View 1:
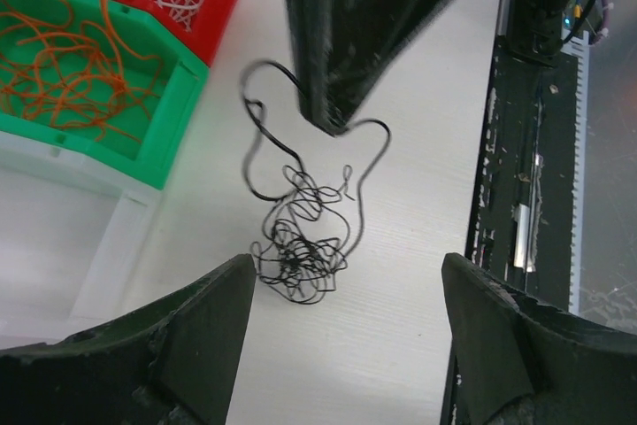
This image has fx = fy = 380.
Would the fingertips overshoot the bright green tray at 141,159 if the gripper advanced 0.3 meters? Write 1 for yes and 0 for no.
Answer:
1
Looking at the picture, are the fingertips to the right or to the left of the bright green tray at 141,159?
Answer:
right
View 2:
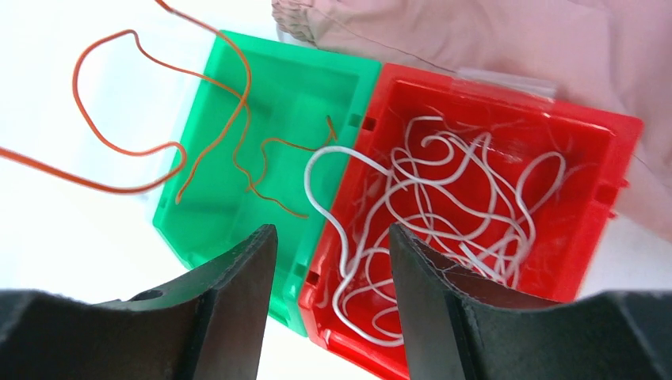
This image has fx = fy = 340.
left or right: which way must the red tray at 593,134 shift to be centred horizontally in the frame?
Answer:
left
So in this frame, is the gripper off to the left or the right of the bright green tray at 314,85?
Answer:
right
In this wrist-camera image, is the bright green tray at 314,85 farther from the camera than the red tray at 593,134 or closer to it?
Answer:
farther
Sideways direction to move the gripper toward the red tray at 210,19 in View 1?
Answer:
left
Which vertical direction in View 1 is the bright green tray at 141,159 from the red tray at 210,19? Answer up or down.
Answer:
down
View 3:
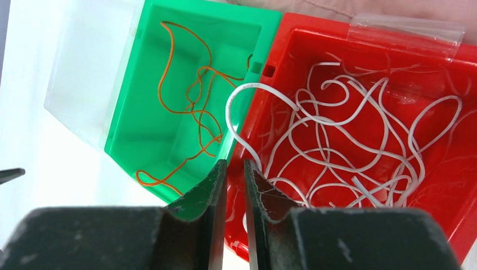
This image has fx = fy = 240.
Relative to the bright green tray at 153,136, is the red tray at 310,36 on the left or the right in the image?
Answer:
right
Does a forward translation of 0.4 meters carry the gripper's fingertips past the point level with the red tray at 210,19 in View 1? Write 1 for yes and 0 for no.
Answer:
1
